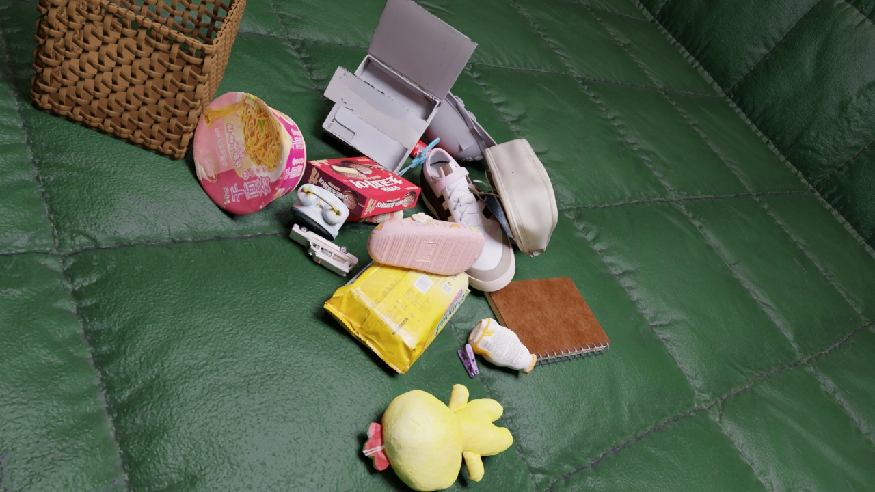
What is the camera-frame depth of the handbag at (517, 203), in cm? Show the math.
Edges: (500, 143), (544, 251)
True size parallel to the image plane: about 20.9 cm
Size in the image = sqrt((544 - 500)^2 + (251 - 143)^2) = 117 px
Focal length: about 630 px
Distance from the camera = focal length * true size / size in the image = 630 * 20.9 / 117 = 112.5 cm
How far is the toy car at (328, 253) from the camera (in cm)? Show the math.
Edges: (289, 233), (354, 267)
True size parallel to the image plane: about 11.3 cm
Size in the image = sqrt((354 - 289)^2 + (267 - 233)^2) = 73 px
Distance from the camera = focal length * true size / size in the image = 630 * 11.3 / 73 = 97.5 cm
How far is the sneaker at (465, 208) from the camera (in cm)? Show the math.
Edges: (428, 153), (504, 287)
True size parallel to the image plane: about 27.3 cm
Size in the image = sqrt((504 - 428)^2 + (287 - 153)^2) = 154 px
Distance from the camera = focal length * true size / size in the image = 630 * 27.3 / 154 = 111.7 cm
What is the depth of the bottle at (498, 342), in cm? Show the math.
Edges: (473, 329), (533, 367)
True size parallel to the image plane: about 11.5 cm
Size in the image = sqrt((533 - 473)^2 + (367 - 329)^2) = 71 px
Distance from the camera = focal length * true size / size in the image = 630 * 11.5 / 71 = 102.0 cm
